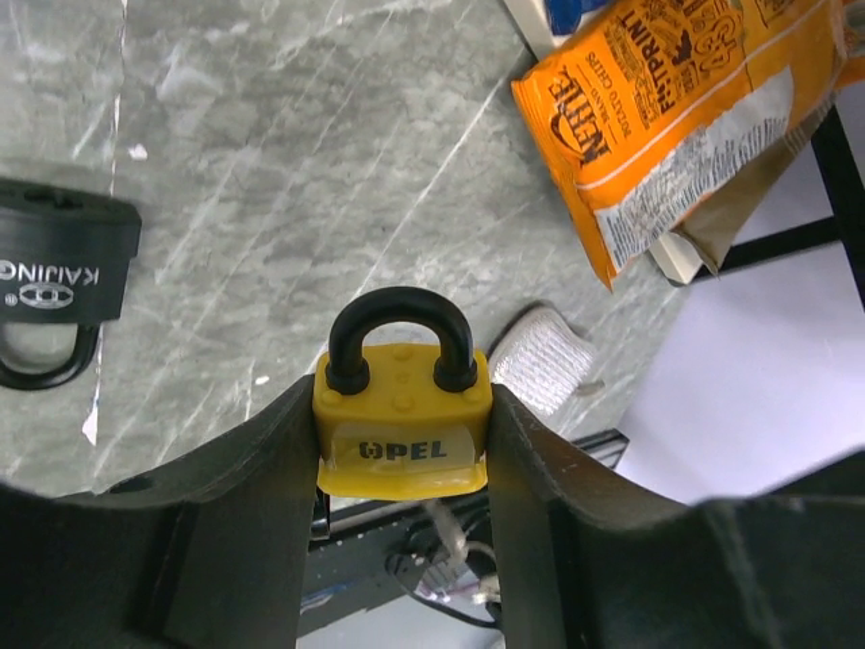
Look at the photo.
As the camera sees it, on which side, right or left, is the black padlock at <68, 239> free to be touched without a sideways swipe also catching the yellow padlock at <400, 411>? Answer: Left
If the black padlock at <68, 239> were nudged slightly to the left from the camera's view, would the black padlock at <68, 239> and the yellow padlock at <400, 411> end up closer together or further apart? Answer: Further apart
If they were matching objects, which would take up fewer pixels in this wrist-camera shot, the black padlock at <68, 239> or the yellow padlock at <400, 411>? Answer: The black padlock
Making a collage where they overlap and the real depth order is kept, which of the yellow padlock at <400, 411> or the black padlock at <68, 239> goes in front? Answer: The yellow padlock
